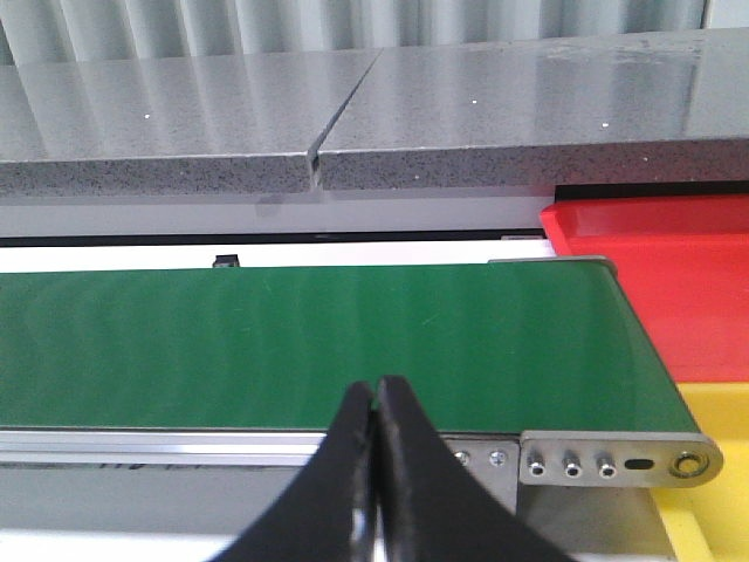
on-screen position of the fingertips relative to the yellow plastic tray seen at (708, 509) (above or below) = above
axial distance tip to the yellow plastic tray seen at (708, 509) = 13.1 cm
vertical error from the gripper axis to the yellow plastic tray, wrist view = down: 14.3 cm
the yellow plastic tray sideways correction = right: 16.4 cm
